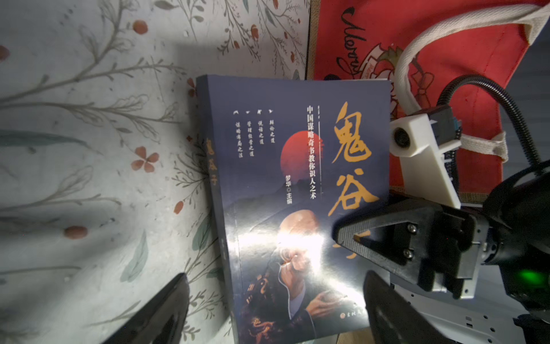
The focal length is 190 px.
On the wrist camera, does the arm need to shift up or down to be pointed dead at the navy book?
up
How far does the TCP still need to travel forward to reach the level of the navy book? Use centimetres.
7.1
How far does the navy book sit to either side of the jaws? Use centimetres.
right 1.6
